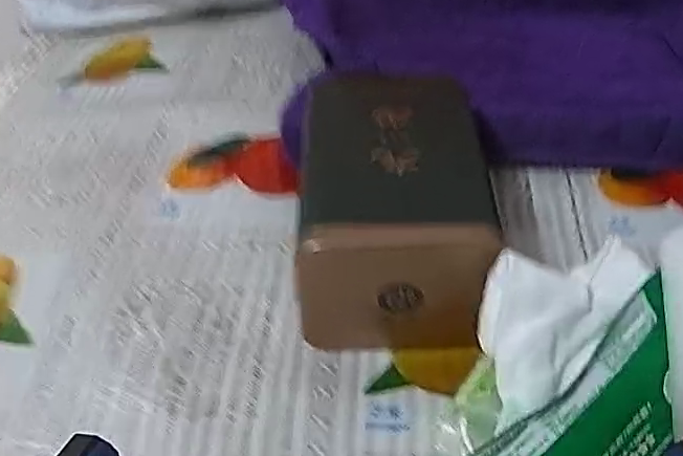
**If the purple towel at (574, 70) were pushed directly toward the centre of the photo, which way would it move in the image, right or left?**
left

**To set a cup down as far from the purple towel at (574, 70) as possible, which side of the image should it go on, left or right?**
left

